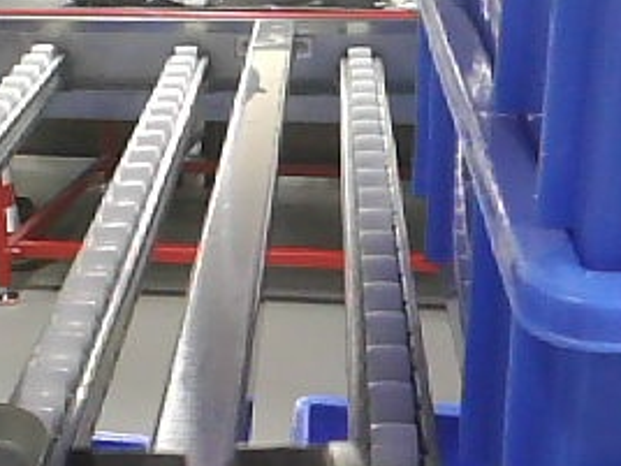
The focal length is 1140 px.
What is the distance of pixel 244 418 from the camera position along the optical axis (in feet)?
1.737

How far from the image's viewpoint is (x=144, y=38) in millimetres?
1143

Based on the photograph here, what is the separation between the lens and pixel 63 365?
571 mm

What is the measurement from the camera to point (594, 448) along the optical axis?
32.7 centimetres

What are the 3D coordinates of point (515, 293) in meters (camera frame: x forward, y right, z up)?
(0.301, 0.052, -0.015)

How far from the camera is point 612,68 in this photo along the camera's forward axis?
29.7cm

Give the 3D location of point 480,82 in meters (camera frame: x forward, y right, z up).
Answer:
(0.460, 0.067, 0.059)

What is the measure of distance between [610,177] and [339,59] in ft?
2.822

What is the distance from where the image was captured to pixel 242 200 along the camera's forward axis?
0.770m

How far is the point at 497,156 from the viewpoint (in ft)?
1.212

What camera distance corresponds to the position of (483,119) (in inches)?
16.27

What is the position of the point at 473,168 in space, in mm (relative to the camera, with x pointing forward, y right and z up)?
(385, 53, 21)

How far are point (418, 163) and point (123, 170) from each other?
0.219m

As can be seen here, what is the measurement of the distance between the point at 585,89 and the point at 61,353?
0.356 meters

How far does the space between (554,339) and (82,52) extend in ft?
3.054

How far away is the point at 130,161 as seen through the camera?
0.881m
